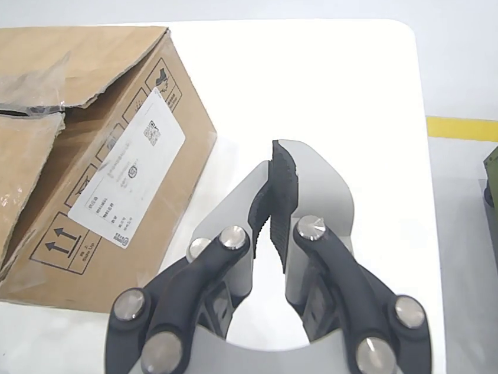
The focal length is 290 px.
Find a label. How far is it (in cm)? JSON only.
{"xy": [114, 202], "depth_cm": 23.1}
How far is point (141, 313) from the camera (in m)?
0.069
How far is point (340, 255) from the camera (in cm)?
7.9
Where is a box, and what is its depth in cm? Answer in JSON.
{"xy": [59, 153], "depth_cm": 19.9}
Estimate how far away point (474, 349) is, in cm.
71.1
